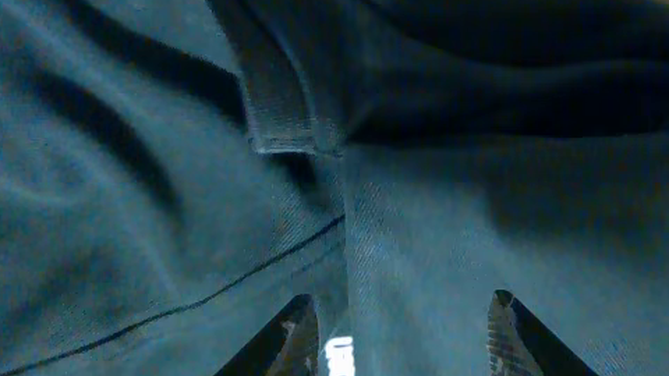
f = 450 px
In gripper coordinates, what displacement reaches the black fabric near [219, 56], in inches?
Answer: Shift 2.0 in to the left, 1.8 in up and 2.2 in forward.
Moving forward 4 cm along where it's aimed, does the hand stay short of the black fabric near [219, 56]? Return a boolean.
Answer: true
